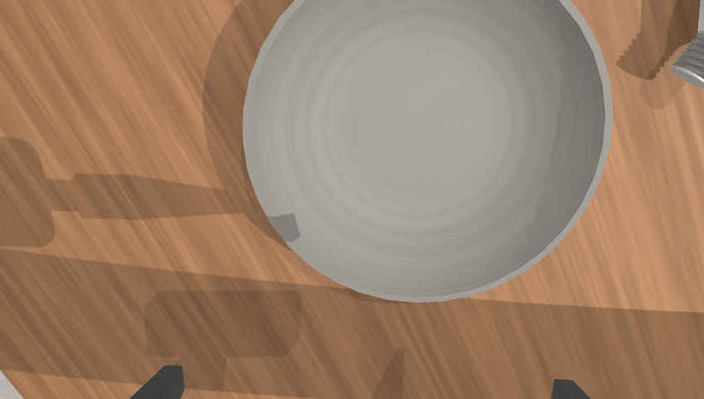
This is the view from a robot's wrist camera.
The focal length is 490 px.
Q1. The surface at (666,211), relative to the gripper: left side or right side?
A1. right

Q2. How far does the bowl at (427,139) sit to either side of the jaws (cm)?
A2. 2.7 to the right

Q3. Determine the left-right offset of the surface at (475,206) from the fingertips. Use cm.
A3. 5.3 to the right

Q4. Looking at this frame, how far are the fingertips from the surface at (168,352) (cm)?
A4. 20.3

